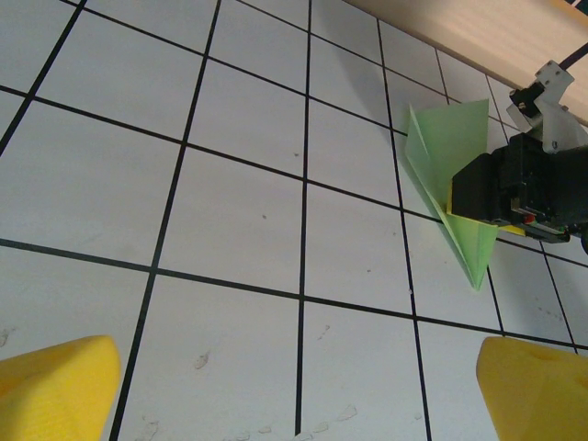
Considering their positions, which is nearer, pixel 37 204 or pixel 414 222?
pixel 37 204

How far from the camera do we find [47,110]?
0.234 meters

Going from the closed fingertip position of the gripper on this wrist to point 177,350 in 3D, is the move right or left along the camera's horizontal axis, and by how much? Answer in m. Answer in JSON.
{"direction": "left", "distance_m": 0.066}

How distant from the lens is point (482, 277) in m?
0.335

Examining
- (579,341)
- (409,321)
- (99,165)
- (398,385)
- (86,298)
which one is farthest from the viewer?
(579,341)

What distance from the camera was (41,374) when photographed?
0.232 feet

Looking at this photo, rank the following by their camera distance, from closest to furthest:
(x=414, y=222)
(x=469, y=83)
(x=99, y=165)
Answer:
(x=99, y=165), (x=414, y=222), (x=469, y=83)

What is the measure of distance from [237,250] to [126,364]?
95 millimetres

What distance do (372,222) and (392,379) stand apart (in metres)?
0.125

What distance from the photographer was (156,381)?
0.194 metres

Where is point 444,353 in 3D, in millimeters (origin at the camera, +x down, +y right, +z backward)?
(103, 120, -284)

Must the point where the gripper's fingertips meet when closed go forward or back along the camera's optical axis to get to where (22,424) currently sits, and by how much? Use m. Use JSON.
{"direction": "back", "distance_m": 0.031}

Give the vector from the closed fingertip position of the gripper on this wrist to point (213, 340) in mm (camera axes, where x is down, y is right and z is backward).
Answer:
(36, -48, -122)

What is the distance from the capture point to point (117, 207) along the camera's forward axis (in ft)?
0.742

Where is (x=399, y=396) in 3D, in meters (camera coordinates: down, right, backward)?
(0.121, 0.074, -0.251)

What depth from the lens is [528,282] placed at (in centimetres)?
36.9

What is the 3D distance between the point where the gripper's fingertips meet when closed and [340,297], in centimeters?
17.7

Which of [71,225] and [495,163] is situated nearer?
[71,225]

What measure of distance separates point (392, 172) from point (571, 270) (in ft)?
0.833

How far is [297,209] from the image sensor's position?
0.285 m

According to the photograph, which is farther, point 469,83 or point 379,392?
point 469,83

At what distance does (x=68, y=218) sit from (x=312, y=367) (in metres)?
0.175

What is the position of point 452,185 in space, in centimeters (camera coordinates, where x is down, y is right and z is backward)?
(-3.5, 14.8, -33.4)

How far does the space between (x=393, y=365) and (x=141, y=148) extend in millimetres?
235

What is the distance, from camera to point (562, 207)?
0.261 meters

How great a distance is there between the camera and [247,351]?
0.726ft

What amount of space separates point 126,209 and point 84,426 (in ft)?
0.550
